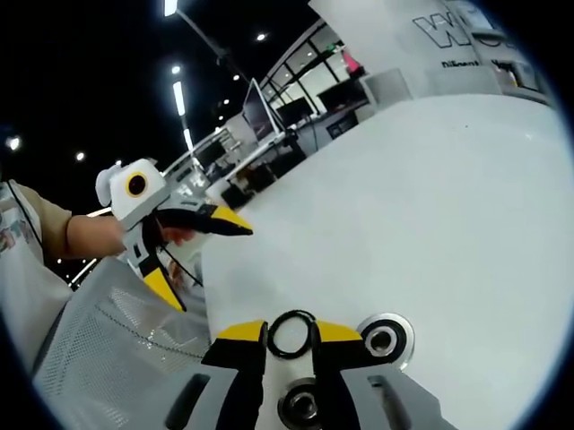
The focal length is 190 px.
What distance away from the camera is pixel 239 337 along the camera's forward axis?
8.2 centimetres

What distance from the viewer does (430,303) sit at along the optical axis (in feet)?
0.336

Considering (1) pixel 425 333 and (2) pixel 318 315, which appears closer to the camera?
(1) pixel 425 333

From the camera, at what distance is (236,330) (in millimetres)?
89

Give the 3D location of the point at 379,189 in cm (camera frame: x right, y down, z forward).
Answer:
(13.1, -5.5, 24.9)

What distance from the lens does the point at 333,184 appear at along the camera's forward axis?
346mm

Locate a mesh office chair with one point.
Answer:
[117,332]

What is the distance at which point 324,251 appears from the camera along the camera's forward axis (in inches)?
8.52

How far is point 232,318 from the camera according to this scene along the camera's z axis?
0.205 metres

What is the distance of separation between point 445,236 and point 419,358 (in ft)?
0.367

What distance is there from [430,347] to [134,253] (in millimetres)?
268

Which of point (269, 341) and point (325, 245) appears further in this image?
point (325, 245)

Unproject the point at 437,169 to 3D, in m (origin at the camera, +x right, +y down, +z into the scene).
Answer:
(0.214, -0.084, 0.203)

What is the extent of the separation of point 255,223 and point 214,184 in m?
2.885

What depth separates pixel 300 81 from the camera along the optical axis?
9.182ft

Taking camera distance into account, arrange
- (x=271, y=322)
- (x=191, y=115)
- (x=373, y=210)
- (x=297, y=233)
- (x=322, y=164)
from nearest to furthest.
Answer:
1. (x=271, y=322)
2. (x=373, y=210)
3. (x=297, y=233)
4. (x=322, y=164)
5. (x=191, y=115)

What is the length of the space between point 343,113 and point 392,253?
1962mm

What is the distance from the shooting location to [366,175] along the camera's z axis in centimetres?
30.3
